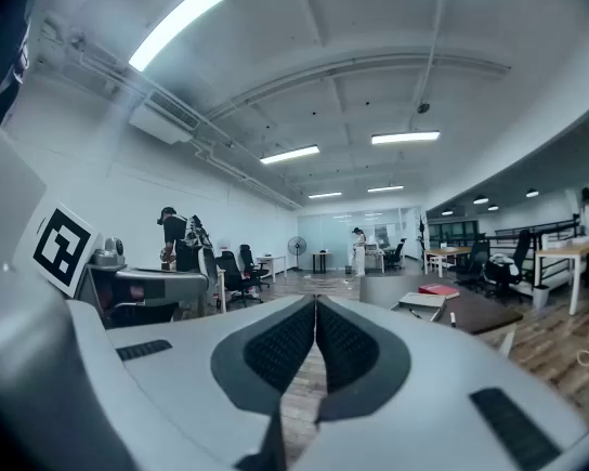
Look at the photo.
The point at (197,184): more than 6 m from the lens or not?
Answer: No.
whats closer to the camera the point at (273,229) or the point at (220,190)
Answer: point at (220,190)
camera-to-point at (381,164) minus camera-to-point at (421,80)? In metres, please.
Answer: 3.21
Let me know the depth of the point at (357,102). In metres, please.
Answer: 2.27
